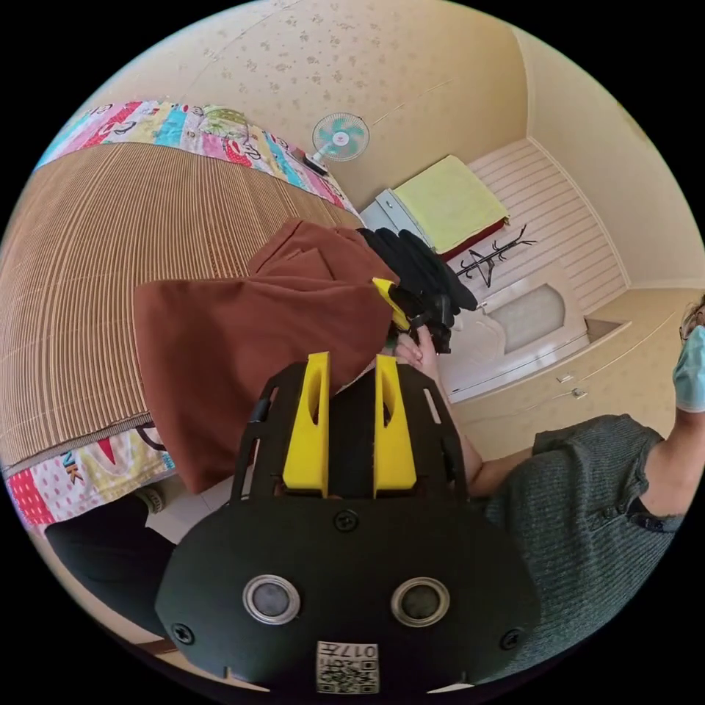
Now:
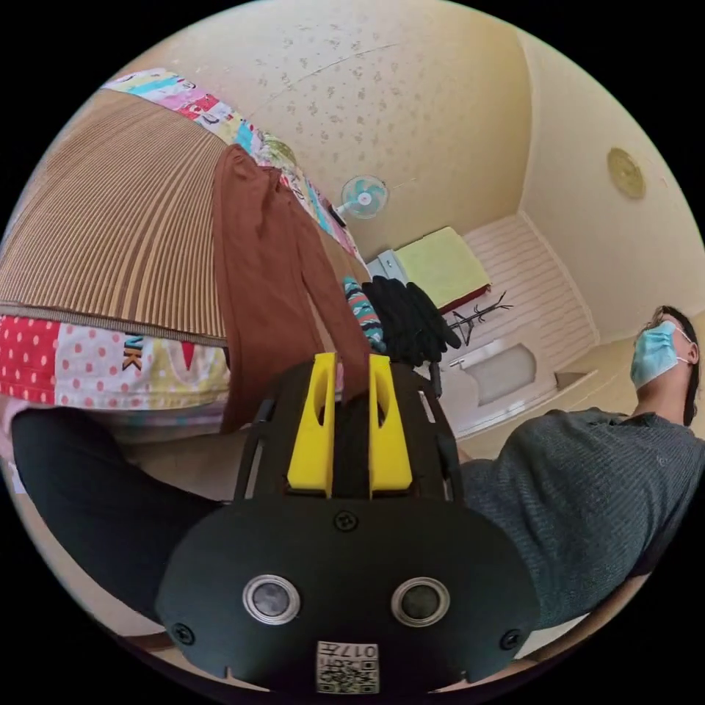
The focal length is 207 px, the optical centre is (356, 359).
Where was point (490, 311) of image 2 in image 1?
[511, 248]
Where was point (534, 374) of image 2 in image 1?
[564, 318]
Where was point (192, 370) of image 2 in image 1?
[117, 462]
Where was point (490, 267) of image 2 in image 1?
[505, 198]
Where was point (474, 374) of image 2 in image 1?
[499, 319]
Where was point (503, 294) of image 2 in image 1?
[523, 228]
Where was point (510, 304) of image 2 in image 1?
[532, 239]
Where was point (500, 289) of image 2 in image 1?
[519, 222]
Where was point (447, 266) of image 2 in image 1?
[456, 200]
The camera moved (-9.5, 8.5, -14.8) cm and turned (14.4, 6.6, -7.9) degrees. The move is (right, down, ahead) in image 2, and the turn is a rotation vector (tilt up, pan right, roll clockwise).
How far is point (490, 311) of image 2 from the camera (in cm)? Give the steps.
Same point in image 1: (511, 248)
Lens distortion: too large to triangulate
Depth by eye ~ 208.4 cm
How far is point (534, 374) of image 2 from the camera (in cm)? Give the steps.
Same point in image 1: (564, 318)
Lens distortion: too large to triangulate
Depth by eye ~ 191.8 cm
